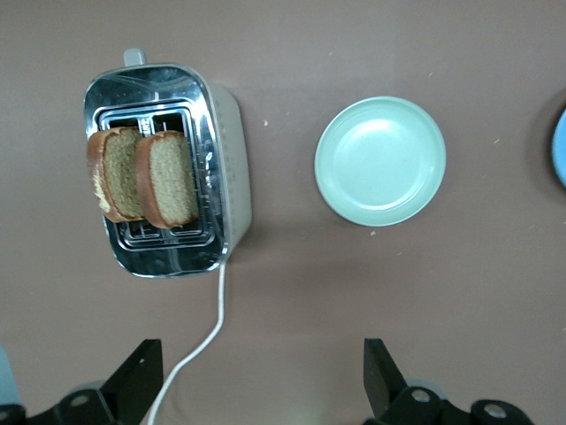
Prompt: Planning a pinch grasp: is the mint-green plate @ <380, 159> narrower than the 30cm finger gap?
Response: yep

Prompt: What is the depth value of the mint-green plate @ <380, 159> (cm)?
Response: 55cm

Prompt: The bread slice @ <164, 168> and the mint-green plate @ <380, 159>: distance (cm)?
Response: 34cm

